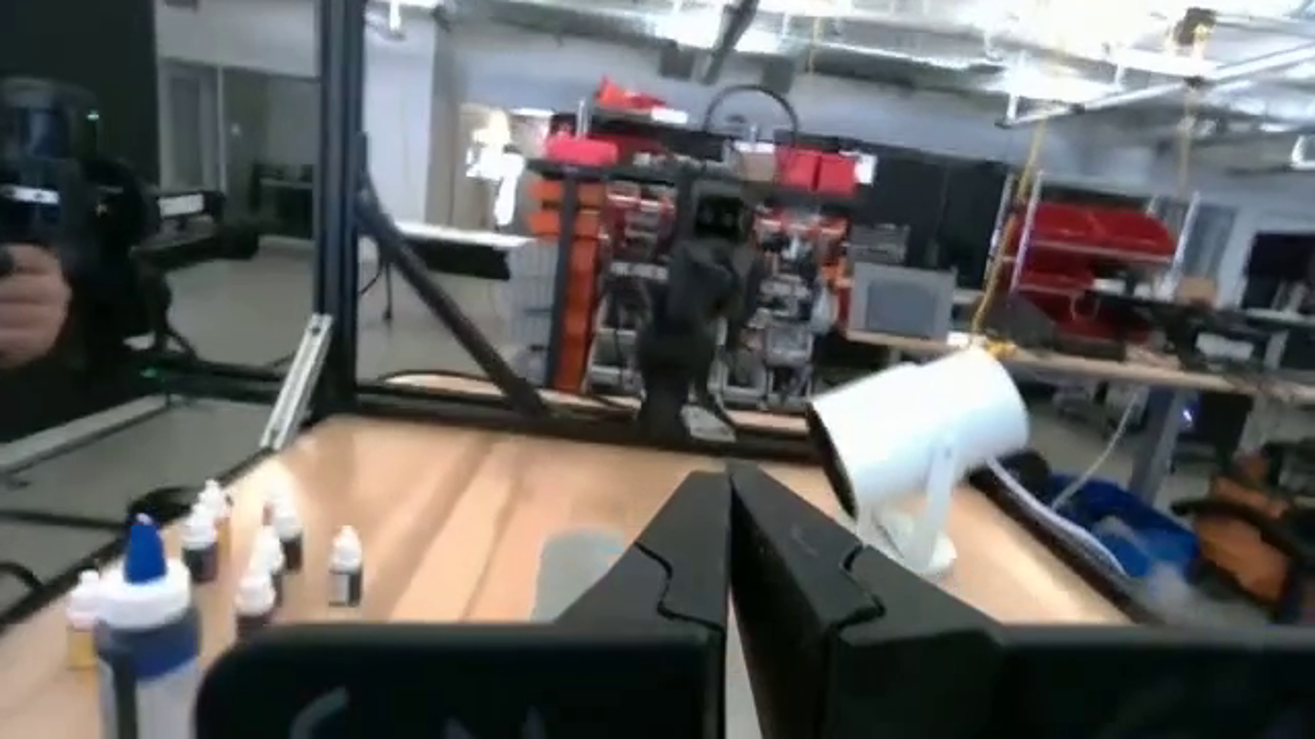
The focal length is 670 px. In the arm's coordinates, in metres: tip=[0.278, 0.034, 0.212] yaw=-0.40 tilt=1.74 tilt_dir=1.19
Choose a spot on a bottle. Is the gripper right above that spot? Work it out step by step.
Bottle: at (148, 627)
Going straight down, the gripper lands: below the image
Gap right in the image ≈ -0.195 m
Gap up in the image ≈ 0.127 m
Image right, in the arm's axes = (cos(yaw), sin(yaw)) = (cos(-0.40), sin(-0.40)) = (0.921, -0.389)
Image up, in the arm's axes = (-sin(yaw), cos(yaw)) = (0.389, 0.921)
Move = gap right × image right + gap up × image up = -0.195 × (0.921, -0.389) + 0.127 × (0.389, 0.921) = (-0.130, 0.193) m
New position = tip + move = (0.278, 0.034) + (-0.130, 0.193) = (0.148, 0.227) m
Length of the move = √((-0.130)² + 0.193²) = 0.233 m
Lined up (within 0.02 m)? 0.233 ≥ 0.02, so no
